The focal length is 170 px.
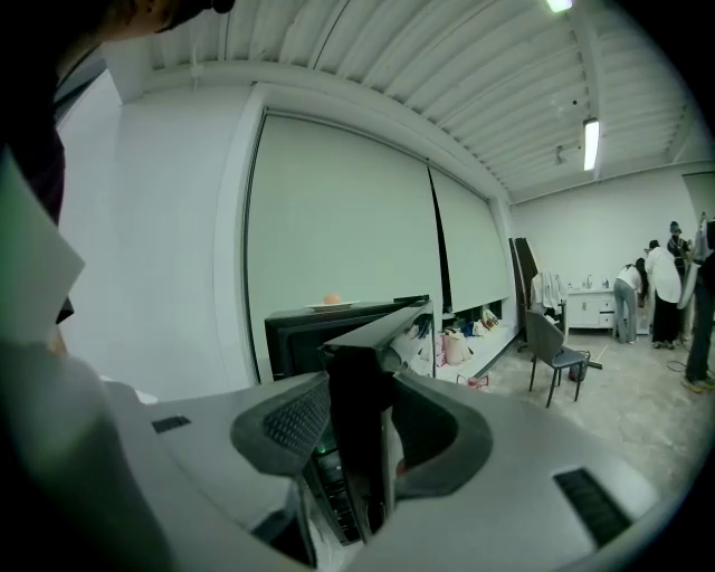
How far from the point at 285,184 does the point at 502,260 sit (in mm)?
3276

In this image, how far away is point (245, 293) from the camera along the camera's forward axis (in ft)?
2.536

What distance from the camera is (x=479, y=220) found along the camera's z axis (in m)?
2.155

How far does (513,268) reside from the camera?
7.645ft

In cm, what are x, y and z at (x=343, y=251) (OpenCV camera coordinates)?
(-11.8, -24.4, 109.9)

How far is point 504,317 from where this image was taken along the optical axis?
246.0 centimetres

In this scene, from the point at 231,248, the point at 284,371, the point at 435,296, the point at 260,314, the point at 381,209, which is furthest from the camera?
the point at 435,296

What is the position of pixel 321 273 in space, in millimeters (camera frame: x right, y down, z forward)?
(-246, -96, 1015)

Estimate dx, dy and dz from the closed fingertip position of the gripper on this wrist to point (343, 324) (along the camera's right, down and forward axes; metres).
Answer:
(-0.032, 0.024, 0.252)

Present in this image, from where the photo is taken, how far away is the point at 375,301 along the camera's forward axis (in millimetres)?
1211

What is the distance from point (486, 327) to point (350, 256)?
86.10 inches

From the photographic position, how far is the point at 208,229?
578 mm

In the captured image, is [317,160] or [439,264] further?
[439,264]

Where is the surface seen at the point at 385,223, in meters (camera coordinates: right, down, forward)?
(0.196, -0.519, 1.293)

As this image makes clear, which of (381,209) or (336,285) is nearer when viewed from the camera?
(336,285)

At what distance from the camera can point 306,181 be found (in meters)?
0.991

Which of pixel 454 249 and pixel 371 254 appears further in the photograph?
pixel 454 249

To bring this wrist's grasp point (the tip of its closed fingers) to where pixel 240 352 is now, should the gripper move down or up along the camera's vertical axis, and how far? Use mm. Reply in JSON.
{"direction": "down", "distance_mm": 229}

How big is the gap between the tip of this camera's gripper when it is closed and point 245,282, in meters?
0.906

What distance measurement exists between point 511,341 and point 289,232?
11.166ft

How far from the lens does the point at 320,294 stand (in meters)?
1.006

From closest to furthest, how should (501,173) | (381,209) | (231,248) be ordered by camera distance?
(231,248) < (381,209) < (501,173)

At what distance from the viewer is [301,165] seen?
0.974 meters

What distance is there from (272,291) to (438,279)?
4.764 feet

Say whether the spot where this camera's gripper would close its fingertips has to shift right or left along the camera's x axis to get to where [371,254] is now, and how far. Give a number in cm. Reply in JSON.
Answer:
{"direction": "right", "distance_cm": 8.0}

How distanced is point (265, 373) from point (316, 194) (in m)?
1.142

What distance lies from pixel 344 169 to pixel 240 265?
1.012 m
